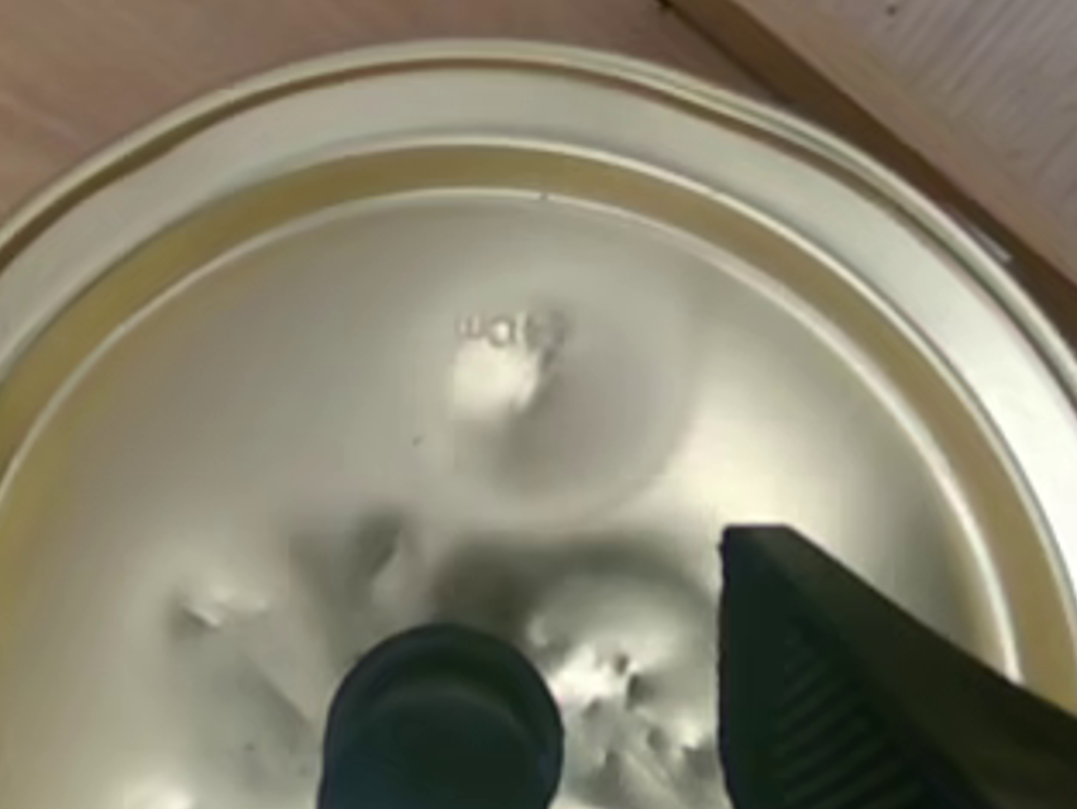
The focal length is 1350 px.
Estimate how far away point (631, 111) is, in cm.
16.6
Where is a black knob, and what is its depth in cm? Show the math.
Pixel: (438, 772)
Opposite edges: (320, 760), (555, 793)
Apparent size = sqrt((555 - 320)**2 + (793 - 760)**2) = 237 px
True size ~ 2.4 cm
Distance = focal length * true size / apparent size = 1350 * 2.4 / 237 = 13.7 cm
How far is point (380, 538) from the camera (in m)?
0.16
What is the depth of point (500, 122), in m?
0.17
